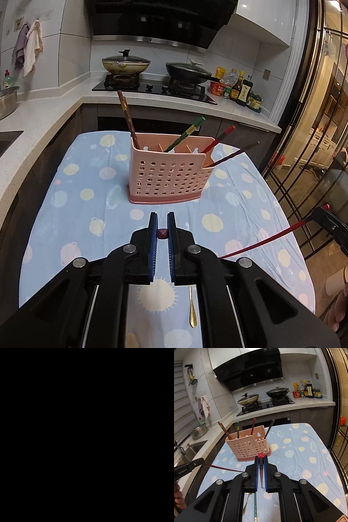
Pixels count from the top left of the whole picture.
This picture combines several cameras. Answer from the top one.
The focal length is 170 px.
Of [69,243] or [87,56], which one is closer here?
[69,243]

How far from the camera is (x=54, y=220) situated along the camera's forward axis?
0.267m

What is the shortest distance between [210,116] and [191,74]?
306 millimetres

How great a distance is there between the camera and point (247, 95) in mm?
1119

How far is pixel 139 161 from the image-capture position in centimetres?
28.4

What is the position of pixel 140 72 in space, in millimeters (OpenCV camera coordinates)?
(-204, -653, 894)

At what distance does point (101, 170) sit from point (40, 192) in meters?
0.245

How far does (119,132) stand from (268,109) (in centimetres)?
119.4

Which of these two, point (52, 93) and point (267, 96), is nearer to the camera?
point (52, 93)

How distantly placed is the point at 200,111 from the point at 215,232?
69.8 cm

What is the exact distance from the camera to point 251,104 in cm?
117.0

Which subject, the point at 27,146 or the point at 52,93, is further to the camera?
the point at 52,93

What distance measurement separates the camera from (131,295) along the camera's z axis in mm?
214

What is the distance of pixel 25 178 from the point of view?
306mm

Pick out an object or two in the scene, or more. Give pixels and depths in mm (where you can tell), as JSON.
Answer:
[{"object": "bright red chopstick", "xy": [264, 242]}, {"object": "gold metal spoon", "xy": [192, 310], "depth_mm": 211}, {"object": "pink perforated plastic utensil holder", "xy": [168, 175], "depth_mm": 325}, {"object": "dark red chopstick", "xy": [162, 234]}]

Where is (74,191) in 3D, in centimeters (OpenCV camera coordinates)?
(-23.4, 4.0, 33.5)

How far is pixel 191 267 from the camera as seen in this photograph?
0.223 feet

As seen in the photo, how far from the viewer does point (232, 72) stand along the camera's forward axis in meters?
1.165
